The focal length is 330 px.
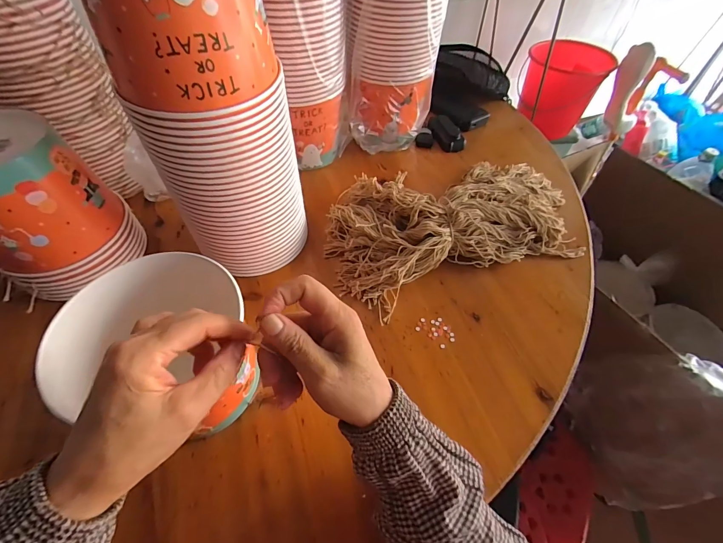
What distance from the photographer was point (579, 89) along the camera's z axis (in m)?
1.263

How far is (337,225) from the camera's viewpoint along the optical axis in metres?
0.504

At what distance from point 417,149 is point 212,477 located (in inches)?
25.21

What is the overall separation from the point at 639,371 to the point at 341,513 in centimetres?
50.4

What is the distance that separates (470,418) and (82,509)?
0.340 m

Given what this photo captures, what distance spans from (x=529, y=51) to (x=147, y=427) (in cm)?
166.1

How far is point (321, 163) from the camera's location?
2.111ft

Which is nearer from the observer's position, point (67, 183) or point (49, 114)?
point (67, 183)

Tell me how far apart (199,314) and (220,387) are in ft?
0.161

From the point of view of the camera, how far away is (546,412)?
378 millimetres

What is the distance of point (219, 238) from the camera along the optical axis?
439mm

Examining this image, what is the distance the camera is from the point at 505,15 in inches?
48.80

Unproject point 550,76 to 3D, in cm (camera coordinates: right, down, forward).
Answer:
(75.4, -77.4, 133.2)

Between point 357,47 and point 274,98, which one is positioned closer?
point 274,98

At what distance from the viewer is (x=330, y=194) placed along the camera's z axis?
0.627 metres

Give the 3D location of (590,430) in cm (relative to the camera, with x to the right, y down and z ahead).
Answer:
(43.0, 29.8, 62.9)

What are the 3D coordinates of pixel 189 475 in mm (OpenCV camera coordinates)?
(-174, 207, 340)

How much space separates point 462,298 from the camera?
18.71 inches

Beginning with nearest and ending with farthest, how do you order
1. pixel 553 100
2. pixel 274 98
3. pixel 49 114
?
pixel 274 98 < pixel 49 114 < pixel 553 100

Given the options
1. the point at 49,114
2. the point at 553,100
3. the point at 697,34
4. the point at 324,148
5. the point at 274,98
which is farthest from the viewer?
the point at 697,34

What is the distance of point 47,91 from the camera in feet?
1.451

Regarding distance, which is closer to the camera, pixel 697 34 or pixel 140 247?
pixel 140 247

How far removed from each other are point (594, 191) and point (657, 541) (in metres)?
1.072
